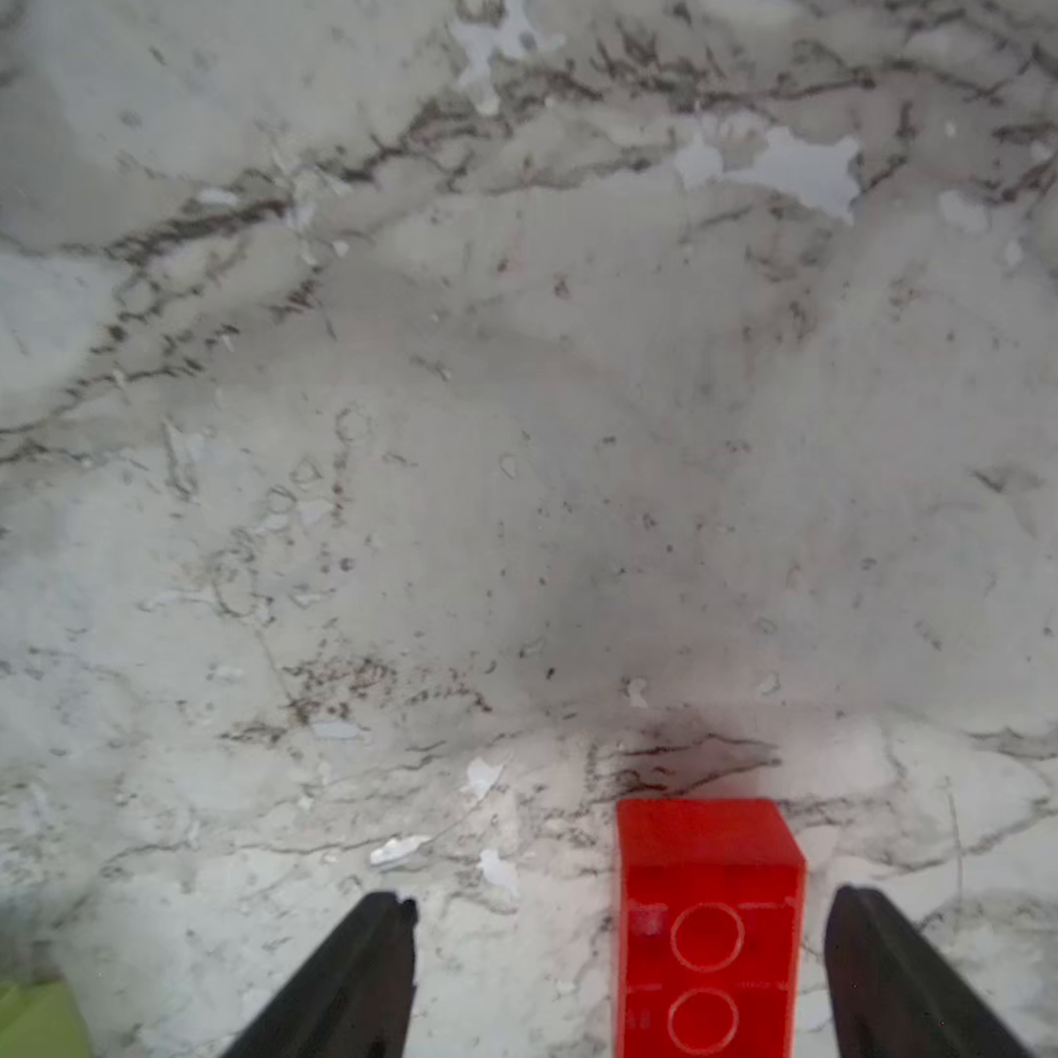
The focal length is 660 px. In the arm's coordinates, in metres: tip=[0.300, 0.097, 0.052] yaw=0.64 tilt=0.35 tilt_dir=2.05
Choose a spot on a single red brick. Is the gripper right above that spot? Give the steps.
Single red brick: pixel (706, 956)
Going straight down, the gripper lands at: (597, 814)
Error right in the picture: about 0.019 m
Error up in the picture: about -0.018 m
Picture right, in the arm's axes = (cos(yaw), sin(yaw)) = (cos(0.64), sin(0.64)) = (0.802, 0.597)
Picture up, in the arm's axes = (-sin(yaw), cos(yaw)) = (-0.597, 0.802)
Move = error right * picture right + error up * picture up = 0.019 * (0.802, 0.597) + (-0.018) * (-0.597, 0.802) = (0.026, -0.003) m
Target = tip + move = (0.300, 0.097) + (0.026, -0.003) = (0.326, 0.094) m
Length of the move = sqrt(0.026^2 + (-0.003)^2) = 0.026 m
Lined up (within 0.02 m)? 0.026 >= 0.02, so no
